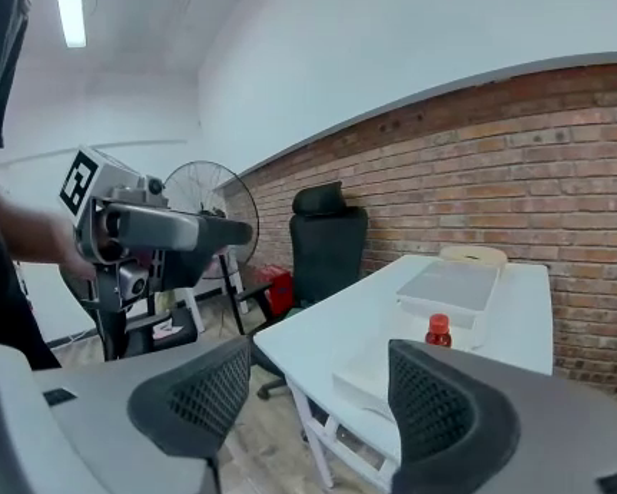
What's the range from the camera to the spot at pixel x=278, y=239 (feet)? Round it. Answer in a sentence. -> The spot at pixel x=278, y=239 has a depth from the camera of 6 feet.
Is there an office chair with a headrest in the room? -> Yes, a dark office chair with a headrest stands near the wall.
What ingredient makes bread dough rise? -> Yeast
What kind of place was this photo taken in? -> It was taken indoors, in a room with a partly brick wall and a pale floor.
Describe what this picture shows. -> Two dark textured gripper fingers reach toward a white table holding a small red-capped bottle and some pale flat items, with a black chair, a large round fan, a brick wall and a person holding another gripper device around it.
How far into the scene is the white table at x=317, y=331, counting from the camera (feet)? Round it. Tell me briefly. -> The white table at x=317, y=331 sits 2 feet from the camera.
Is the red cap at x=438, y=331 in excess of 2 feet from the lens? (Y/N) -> N
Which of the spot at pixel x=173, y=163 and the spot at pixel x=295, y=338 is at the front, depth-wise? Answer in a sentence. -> For the spot at pixel x=173, y=163 versus the spot at pixel x=295, y=338, closer to the camera is the spot at pixel x=295, y=338.
